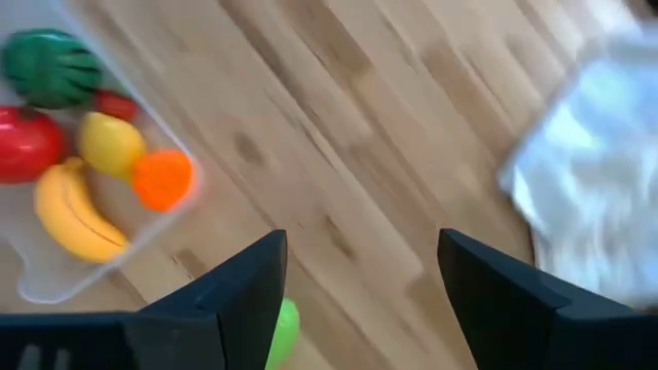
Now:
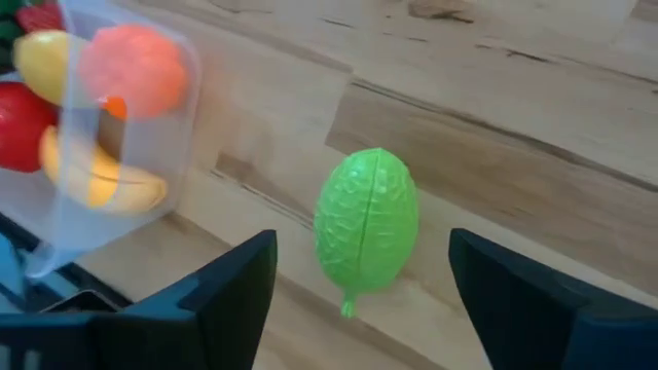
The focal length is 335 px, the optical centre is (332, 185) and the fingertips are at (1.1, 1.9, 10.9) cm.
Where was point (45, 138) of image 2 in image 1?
[51, 171]
